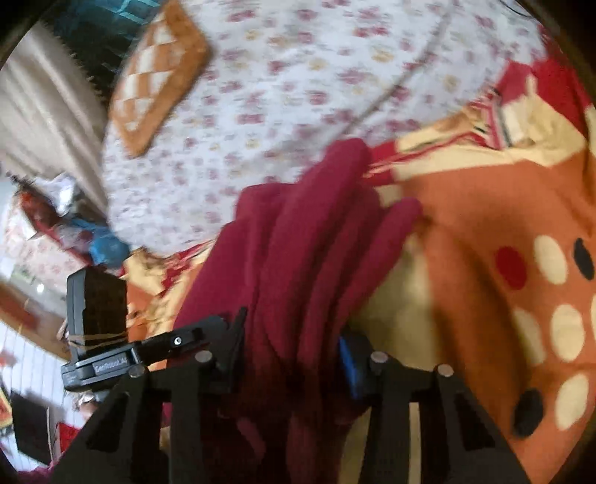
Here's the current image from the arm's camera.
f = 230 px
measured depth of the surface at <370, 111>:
25.5 cm
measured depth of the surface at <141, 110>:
39.0 cm
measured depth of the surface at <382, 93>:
23.0 cm
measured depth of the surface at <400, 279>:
15.6 cm
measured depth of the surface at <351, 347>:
8.3 cm
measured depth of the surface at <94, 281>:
15.6 cm
